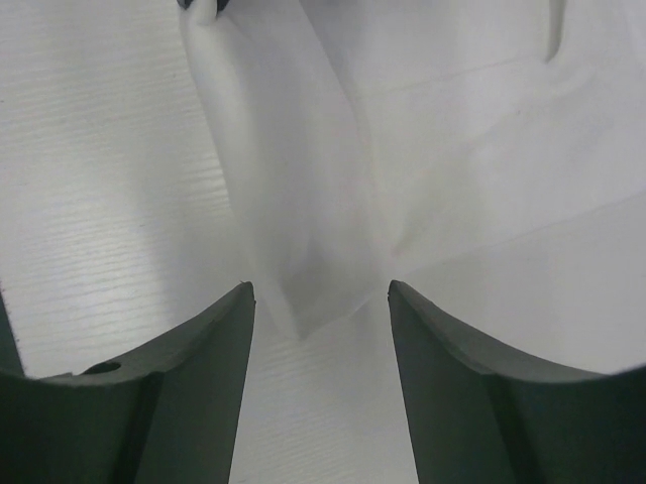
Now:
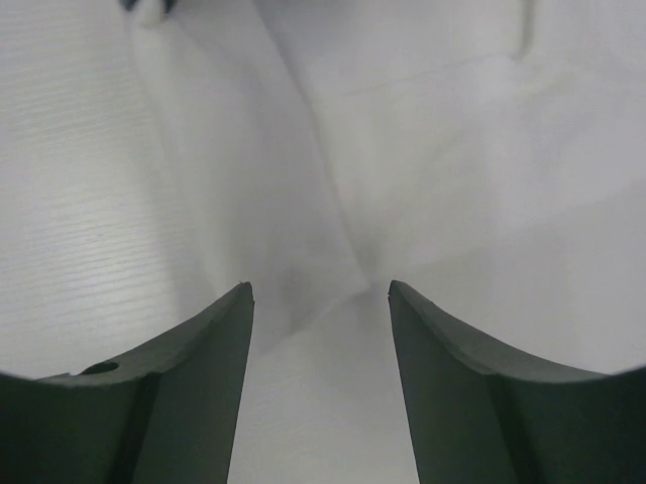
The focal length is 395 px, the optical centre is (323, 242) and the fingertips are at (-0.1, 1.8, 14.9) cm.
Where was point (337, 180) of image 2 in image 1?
[372, 176]
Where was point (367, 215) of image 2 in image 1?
[398, 211]
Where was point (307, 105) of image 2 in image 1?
[348, 101]
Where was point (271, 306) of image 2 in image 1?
[303, 301]
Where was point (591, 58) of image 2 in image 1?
[616, 62]
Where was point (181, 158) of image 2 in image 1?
[226, 151]
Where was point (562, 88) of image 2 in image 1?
[587, 90]
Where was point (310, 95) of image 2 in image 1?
[352, 92]
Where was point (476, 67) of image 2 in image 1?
[508, 68]
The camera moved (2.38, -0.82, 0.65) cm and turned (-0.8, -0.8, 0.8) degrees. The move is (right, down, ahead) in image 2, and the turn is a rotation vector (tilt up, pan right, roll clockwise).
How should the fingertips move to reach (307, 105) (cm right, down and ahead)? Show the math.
Match in image 1: (348, 101)
Lens distortion: small
With the camera's turn undone = (348, 101) rotated by (0.8, 0.8, -0.8) degrees = (352, 94)
Parallax in x = 352 − 307 = 45 px
Pixels from centre = 352 − 323 = 29 px
Depth = (focal length × move right − pixels from centre × move ahead) / parallax = (395 × 2.38 − 29 × 0.65) / 45 = (940.1 − 18.85) / 45 = 921.25 / 45 = 20.5 cm
Right of the camera = (x − centre x) × depth / focal length = (307 − 323) × 20.5 / 395 = -0.8 cm
Down from the camera = (y − centre y) × depth / focal length = (105 − 242) × 20.5 / 395 = -7.1 cm
Offset = (right, down, depth) − fingertips = (-0.8, -7.1, 20.5) − (-0.1, 1.8, 14.9) = (-0.7, -8.9, 5.6) cm
Would closing now pinch that exact spot? no
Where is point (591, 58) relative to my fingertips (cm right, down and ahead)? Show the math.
Match in image 1: (616, 62)
Lens distortion: small
With the camera's turn undone = (616, 62) rotated by (0.8, 0.8, -0.8) degrees = (624, 49)
Parallax in x = 624 − 591 = 33 px
Pixels from centre = 624 − 323 = 301 px
Depth = (focal length × move right − pixels from centre × move ahead) / parallax = (395 × 2.38 − 301 × 0.65) / 33 = (940.1 − 195.65) / 33 = 744.45 / 33 = 22.6 cm
Right of the camera ≈ 15.6 cm
Down from the camera ≈ -10.6 cm
Offset = (right, down, depth) − fingertips = (15.6, -10.6, 22.6) − (-0.1, 1.8, 14.9) = (15.7, -12.4, 7.7) cm
Would closing now pinch that exact spot? no
